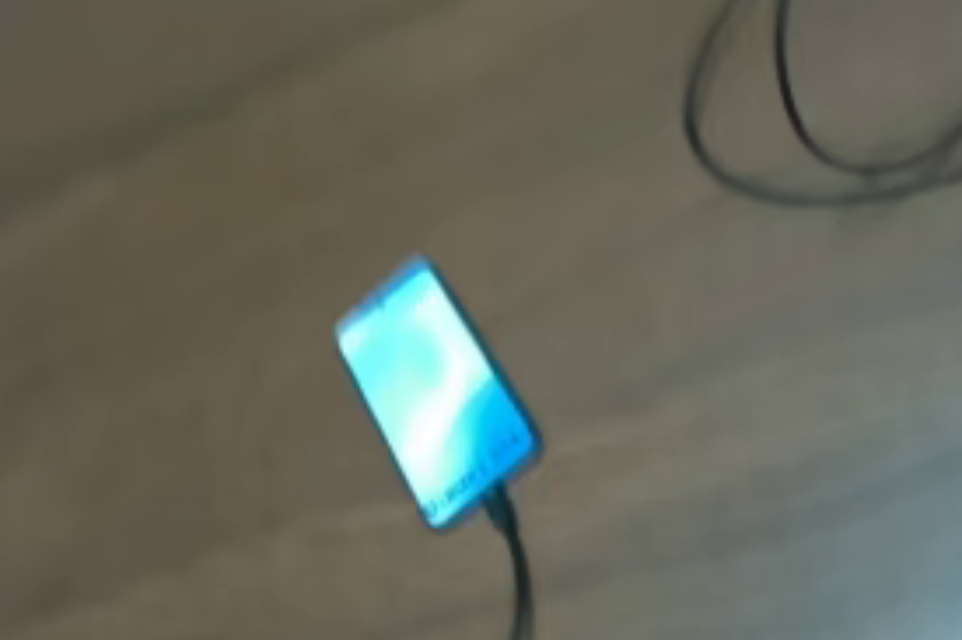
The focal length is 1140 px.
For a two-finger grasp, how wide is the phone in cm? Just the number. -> 7.5
